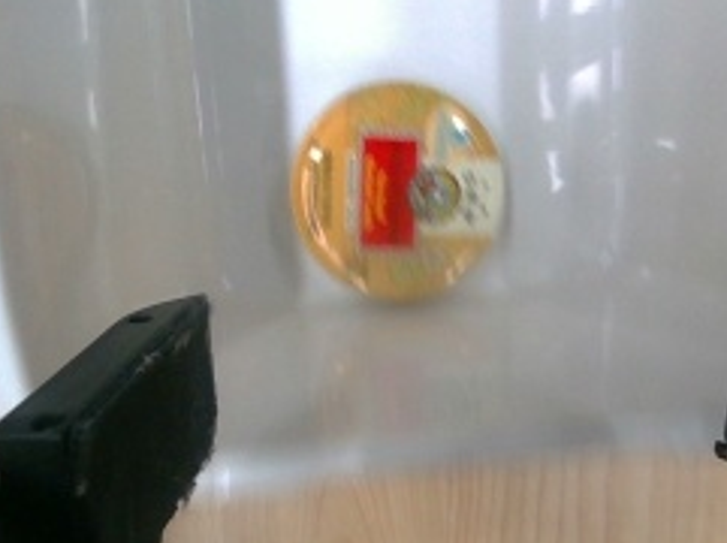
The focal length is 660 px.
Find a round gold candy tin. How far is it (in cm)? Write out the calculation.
Position in the image: (396, 170)
Edge pixels: (323, 113), (472, 263)
Apparent size = √((472 − 323)² + (263 − 113)²) = 211 px
Actual size ≈ 7.3 cm
Distance from the camera = focal length × actual size / apparent size = 660 × 7.3 / 211 = 22.8 cm
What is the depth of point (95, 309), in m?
0.237
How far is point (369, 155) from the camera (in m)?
0.221
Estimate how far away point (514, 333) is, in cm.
25.1
